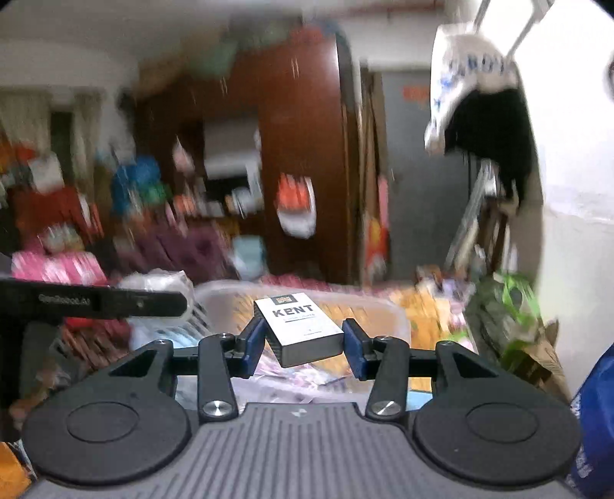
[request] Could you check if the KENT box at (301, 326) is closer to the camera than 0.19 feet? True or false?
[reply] False
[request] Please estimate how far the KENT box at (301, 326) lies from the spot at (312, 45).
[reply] Approx. 9.0 feet
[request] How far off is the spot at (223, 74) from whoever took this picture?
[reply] Approx. 8.0 feet
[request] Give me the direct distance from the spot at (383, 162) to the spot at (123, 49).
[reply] Approx. 12.5 feet
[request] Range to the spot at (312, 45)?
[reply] Approx. 6.8 feet
